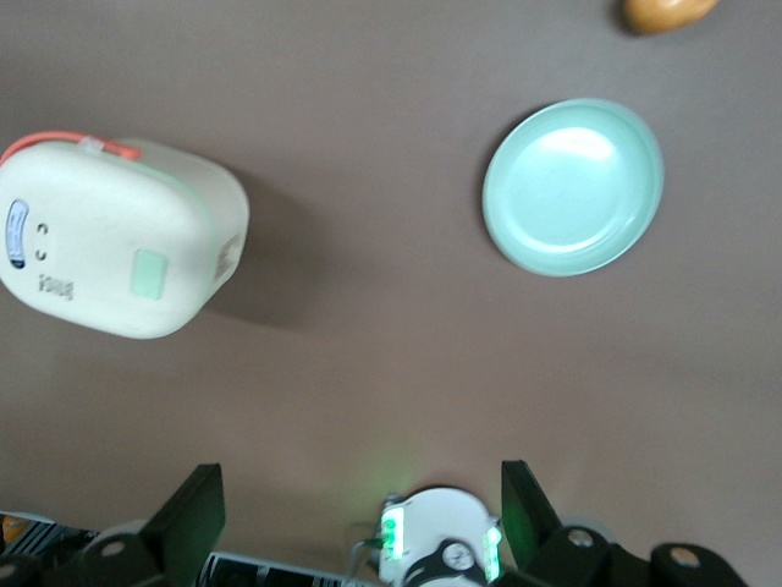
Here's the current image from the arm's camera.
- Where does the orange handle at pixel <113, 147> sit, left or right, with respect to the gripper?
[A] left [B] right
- [A] left
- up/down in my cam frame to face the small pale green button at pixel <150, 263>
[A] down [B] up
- [B] up
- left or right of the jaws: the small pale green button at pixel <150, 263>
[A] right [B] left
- [B] left
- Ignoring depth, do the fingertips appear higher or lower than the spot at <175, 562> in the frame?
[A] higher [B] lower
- [A] higher
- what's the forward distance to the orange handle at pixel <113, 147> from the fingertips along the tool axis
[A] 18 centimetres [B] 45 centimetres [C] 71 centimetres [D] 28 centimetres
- [D] 28 centimetres
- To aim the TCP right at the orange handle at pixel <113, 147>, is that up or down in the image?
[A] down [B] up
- [B] up
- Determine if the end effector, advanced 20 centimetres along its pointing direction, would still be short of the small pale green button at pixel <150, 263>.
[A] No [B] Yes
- [B] Yes
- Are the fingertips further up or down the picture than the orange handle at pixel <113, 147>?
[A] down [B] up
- [A] down
